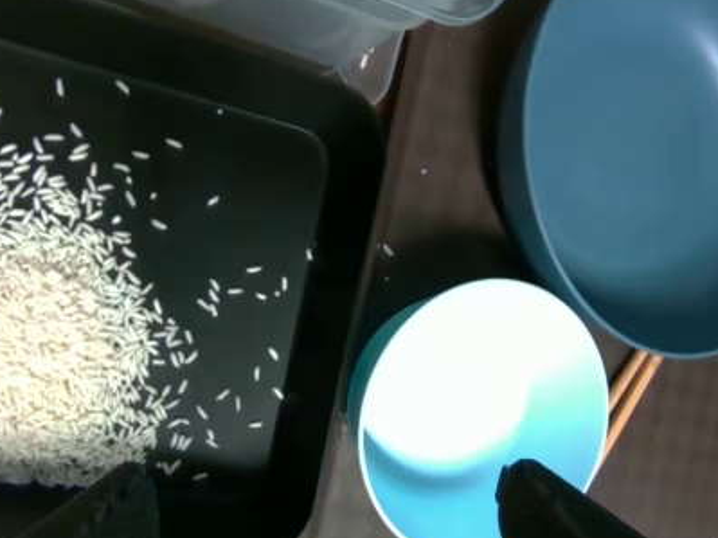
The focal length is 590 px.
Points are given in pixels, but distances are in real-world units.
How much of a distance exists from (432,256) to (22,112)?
0.185 meters

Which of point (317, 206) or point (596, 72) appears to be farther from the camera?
point (596, 72)

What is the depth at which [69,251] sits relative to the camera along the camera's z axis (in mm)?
222

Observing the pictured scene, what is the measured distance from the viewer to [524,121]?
0.245 meters

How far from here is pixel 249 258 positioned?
25.0 cm

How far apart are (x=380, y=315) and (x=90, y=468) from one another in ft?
0.458

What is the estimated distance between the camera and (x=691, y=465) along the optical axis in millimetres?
352

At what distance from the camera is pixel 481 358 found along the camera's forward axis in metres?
0.287

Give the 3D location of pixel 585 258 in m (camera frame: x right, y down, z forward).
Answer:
(0.118, -0.006, 0.315)

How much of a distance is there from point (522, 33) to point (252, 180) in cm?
15.8

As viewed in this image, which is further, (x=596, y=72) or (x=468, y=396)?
(x=596, y=72)

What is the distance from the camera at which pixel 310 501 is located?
229 mm

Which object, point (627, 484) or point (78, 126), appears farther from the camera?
point (627, 484)

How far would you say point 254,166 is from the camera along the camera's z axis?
250 mm

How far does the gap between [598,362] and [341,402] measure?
0.379ft

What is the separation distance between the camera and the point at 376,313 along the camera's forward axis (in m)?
0.272

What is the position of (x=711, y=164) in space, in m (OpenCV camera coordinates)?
(0.196, -0.058, 0.338)

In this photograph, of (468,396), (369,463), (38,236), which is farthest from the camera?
(468,396)

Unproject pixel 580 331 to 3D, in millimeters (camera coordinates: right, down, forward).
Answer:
(96, 28, 260)

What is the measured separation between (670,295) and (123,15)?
290 millimetres

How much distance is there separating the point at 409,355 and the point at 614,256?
0.131 meters

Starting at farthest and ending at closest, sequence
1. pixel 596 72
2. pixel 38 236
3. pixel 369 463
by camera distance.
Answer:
pixel 596 72, pixel 369 463, pixel 38 236

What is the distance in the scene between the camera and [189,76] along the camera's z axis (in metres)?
0.228
